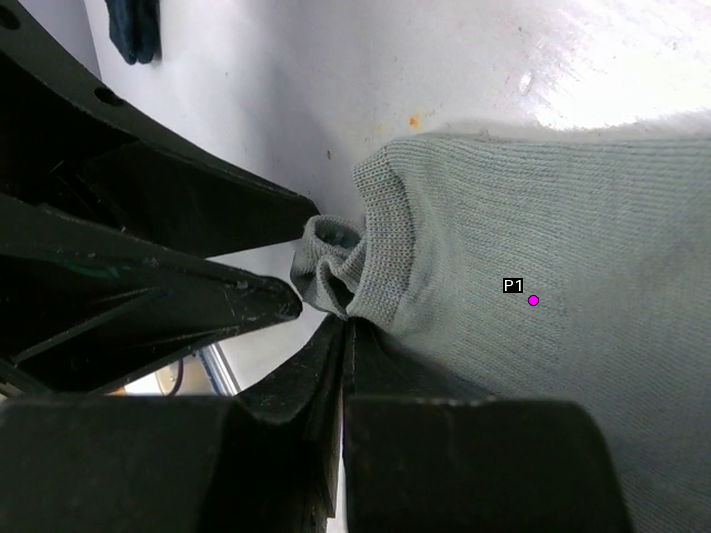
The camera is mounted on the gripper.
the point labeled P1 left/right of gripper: Right.
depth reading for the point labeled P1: 8.6 centimeters.
